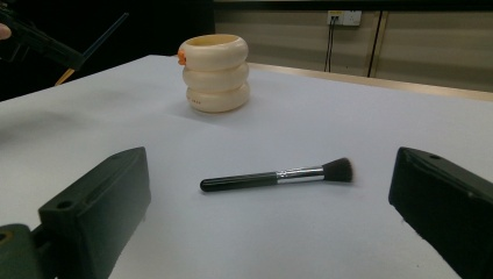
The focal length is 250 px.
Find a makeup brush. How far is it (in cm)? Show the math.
Location: (336, 171)
Edges: (202, 180), (352, 169)
Size in pixels = sqrt((352 - 202)^2 + (180 - 169)^2) = 150 px
Actual size ≈ 14.4 cm
Depth = focal length * actual size / size in pixels = 250 * 14.4 / 150 = 24.0 cm
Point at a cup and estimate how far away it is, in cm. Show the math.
Location: (213, 55)
Edges: (183, 74), (248, 72)
Size in pixels = sqrt((248 - 183)^2 + (74 - 72)^2) = 65 px
Actual size ≈ 9.5 cm
Depth = focal length * actual size / size in pixels = 250 * 9.5 / 65 = 36.5 cm
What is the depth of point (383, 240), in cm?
19.0
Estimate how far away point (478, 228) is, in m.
0.062
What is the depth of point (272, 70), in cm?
60.5
